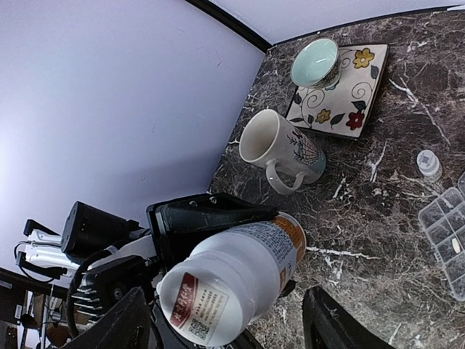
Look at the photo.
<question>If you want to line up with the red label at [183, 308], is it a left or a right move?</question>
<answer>Left, as far as I can tell.</answer>
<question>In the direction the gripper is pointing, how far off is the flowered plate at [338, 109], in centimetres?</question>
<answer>37.7cm ahead.</answer>
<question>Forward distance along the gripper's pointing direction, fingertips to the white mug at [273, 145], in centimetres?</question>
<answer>The white mug at [273, 145] is 27.0cm ahead.</answer>
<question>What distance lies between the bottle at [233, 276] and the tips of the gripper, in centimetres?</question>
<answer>Around 1.4cm to the bottle at [233, 276].</answer>
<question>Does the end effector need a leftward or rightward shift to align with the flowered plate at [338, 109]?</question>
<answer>Right, no doubt.</answer>
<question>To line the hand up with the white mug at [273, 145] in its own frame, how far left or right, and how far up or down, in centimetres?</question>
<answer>You'd move 6.6cm right and 2.5cm down.</answer>
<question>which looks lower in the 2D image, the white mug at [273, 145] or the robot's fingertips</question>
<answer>The robot's fingertips are lower in the 2D image.</answer>
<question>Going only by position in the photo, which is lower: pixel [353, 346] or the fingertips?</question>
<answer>In the photo, pixel [353, 346] appears lower than the fingertips.</answer>
